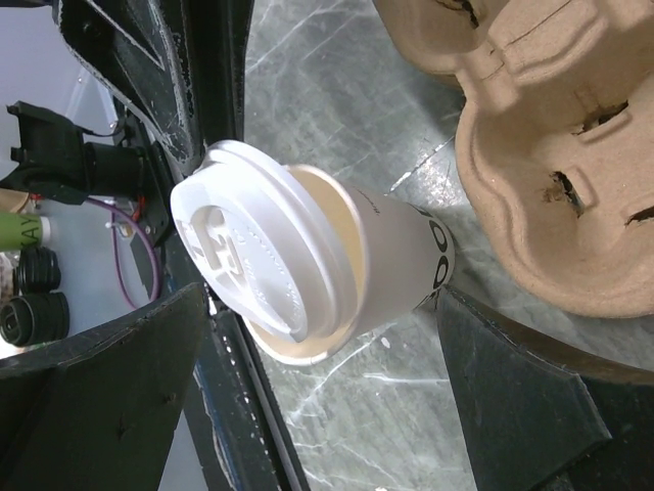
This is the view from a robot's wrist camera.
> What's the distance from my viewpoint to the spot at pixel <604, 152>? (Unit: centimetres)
17.0 cm.
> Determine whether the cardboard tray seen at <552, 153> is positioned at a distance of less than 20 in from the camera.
Yes.
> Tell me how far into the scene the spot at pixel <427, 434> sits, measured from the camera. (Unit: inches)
10.1 in.
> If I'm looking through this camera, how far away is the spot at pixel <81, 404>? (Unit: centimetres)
7.8 cm.
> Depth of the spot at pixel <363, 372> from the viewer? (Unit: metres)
0.291 m.
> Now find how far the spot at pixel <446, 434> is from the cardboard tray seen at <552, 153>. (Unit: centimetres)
17.6 cm.
